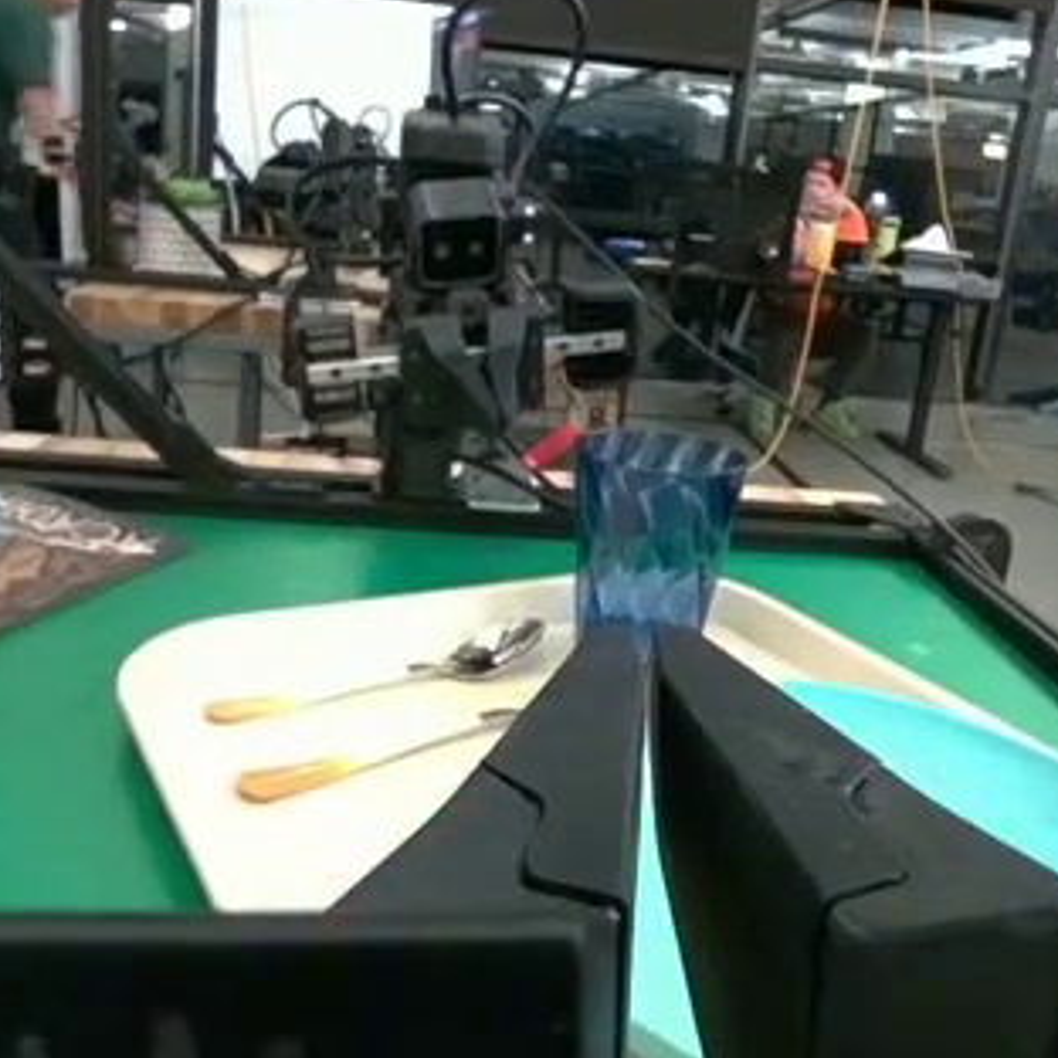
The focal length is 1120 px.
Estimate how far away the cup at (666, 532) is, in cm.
56.4
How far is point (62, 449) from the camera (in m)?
0.864
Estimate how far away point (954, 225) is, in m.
4.853
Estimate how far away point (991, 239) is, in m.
4.878
